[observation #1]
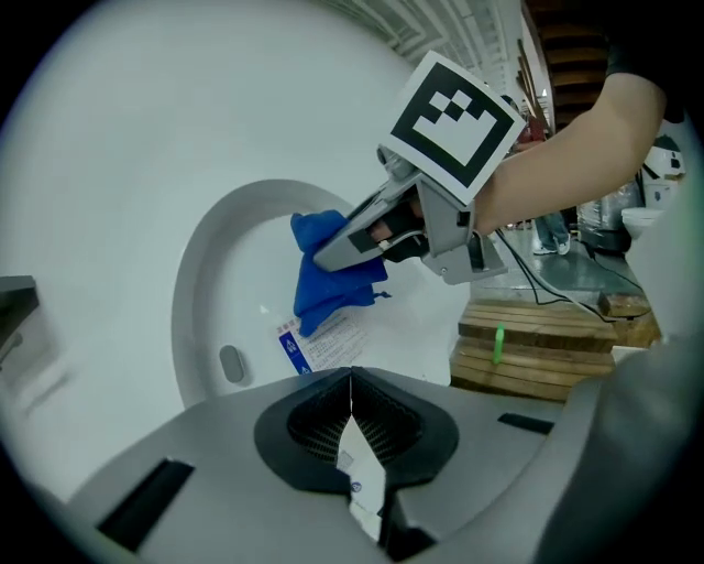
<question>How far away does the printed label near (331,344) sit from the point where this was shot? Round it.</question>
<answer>24 centimetres</answer>
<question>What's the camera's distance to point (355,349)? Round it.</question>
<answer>26 centimetres</answer>
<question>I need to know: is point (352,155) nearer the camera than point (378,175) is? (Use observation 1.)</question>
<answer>Yep</answer>
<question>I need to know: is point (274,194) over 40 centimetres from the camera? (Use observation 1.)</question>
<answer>Nope</answer>
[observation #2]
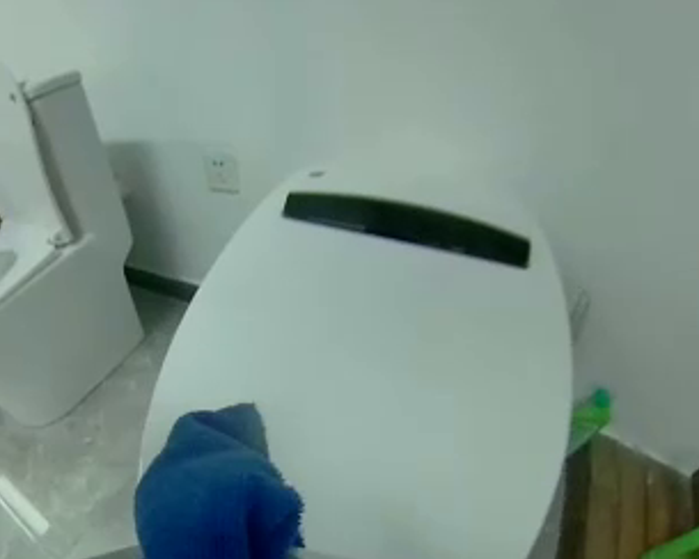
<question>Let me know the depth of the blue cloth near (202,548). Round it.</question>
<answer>5 centimetres</answer>
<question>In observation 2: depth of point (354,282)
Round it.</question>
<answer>39 centimetres</answer>
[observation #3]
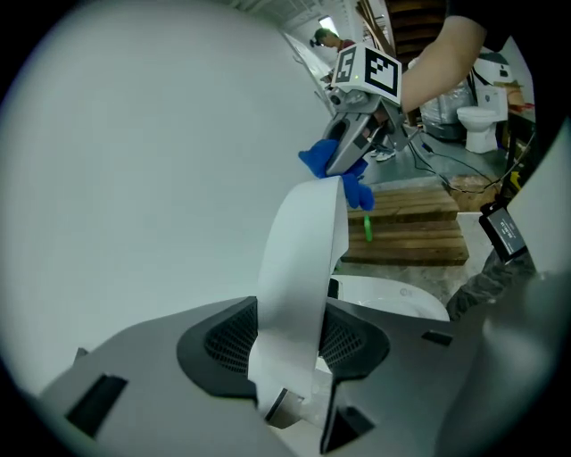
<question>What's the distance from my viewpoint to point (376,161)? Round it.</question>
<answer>134 centimetres</answer>
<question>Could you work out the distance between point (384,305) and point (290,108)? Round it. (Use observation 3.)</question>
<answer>120 centimetres</answer>
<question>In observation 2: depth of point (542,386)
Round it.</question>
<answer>32 centimetres</answer>
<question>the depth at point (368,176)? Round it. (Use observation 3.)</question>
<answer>126 centimetres</answer>
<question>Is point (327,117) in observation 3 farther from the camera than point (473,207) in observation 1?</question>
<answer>Yep</answer>
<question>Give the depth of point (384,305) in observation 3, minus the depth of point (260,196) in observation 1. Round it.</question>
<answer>20 centimetres</answer>
